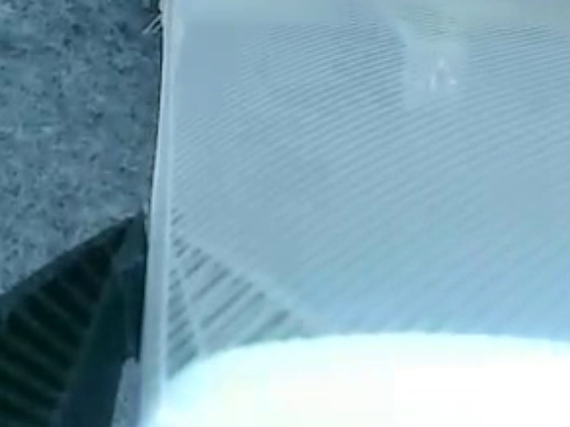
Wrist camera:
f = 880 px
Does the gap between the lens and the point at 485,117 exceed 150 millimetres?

Yes

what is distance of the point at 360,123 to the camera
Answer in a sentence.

That's 246 millimetres.

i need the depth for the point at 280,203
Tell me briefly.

About 243 millimetres.

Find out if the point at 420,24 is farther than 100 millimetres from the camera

Yes

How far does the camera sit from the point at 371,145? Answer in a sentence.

It's roughly 247 millimetres from the lens.

